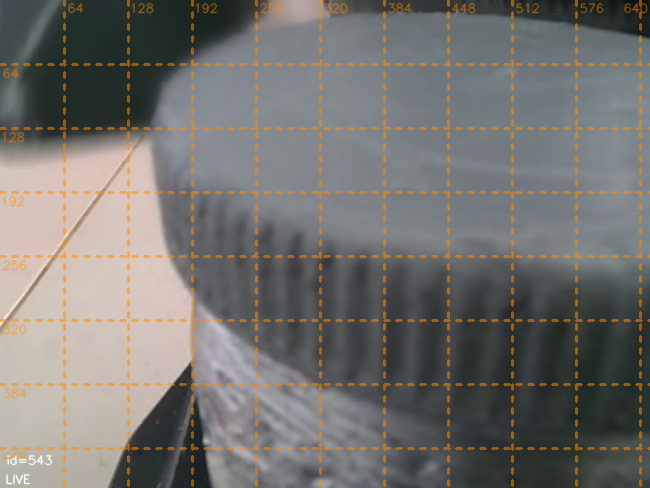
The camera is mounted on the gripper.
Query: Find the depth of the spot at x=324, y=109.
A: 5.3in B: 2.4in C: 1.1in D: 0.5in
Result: B
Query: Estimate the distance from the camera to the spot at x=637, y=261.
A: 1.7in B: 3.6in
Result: A
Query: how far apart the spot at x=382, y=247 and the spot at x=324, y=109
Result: 0.9in
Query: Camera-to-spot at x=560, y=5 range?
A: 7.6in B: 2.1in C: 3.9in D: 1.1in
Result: C
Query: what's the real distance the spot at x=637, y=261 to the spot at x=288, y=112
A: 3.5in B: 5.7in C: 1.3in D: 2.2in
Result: C
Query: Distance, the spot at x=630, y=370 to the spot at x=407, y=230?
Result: 0.8in
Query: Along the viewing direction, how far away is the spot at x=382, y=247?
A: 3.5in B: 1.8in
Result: B
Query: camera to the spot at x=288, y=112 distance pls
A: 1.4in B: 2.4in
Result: B
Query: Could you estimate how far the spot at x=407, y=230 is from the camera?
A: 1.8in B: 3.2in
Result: A
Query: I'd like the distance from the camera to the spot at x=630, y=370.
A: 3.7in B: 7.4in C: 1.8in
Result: C
